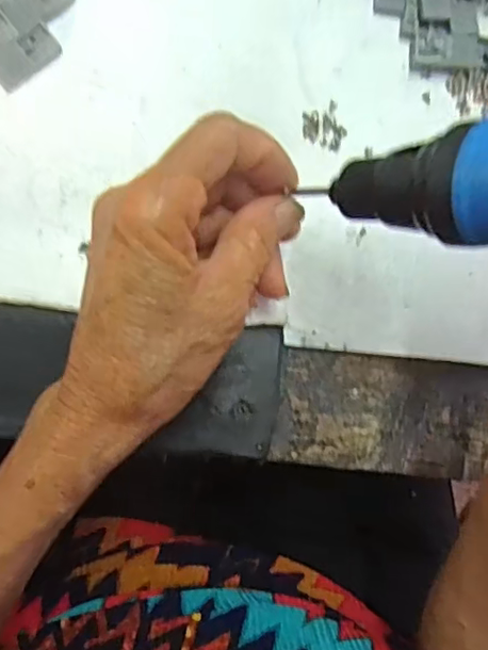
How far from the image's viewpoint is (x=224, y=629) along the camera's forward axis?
0.265m

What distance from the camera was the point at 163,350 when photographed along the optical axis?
0.658ft

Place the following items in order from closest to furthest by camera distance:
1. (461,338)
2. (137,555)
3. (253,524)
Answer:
(461,338) < (137,555) < (253,524)

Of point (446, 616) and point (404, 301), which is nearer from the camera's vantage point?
point (446, 616)

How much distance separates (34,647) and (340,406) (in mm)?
173

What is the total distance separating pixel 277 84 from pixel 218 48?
0.094ft

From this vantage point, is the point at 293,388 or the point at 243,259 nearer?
the point at 243,259

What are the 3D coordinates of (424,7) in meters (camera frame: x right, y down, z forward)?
(0.077, -0.135, 0.301)

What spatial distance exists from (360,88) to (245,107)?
0.053 metres

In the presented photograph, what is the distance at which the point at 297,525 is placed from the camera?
371 mm

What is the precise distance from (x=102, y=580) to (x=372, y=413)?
15.7 cm

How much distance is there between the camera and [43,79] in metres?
0.266

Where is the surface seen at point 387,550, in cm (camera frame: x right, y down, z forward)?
(8.4, 13.4, 36.5)

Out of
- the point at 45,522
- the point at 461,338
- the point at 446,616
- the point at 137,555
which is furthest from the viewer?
the point at 137,555

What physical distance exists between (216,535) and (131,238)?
0.223 metres

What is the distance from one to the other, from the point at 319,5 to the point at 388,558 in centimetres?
28.5

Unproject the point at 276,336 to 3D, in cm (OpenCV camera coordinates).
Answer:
(1.3, 0.6, 27.0)

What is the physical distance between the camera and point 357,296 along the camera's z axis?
0.930 feet

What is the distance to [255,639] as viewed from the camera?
0.267 meters

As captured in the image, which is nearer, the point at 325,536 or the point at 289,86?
the point at 289,86

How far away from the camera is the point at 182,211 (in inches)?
7.89

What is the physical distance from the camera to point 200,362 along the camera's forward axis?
209mm

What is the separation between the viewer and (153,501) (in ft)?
1.186
